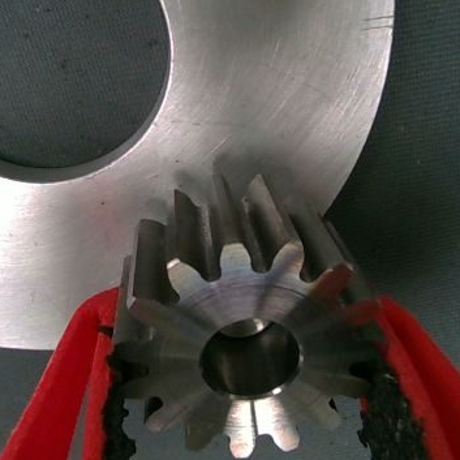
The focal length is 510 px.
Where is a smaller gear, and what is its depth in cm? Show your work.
Location: (237, 351)
Opposite edges: (232, 450), (265, 183)
Size in the image = sqrt((265 - 232)**2 + (450 - 183)**2) = 269 px
Physical size ~ 4.6 cm
Distance from the camera = focal length * physical size / size in the image = 510 * 4.6 / 269 = 8.7 cm
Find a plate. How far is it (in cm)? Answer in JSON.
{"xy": [284, 57], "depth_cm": 9.8}
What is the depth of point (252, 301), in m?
0.075
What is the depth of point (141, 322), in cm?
7.5
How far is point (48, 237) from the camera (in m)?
0.108
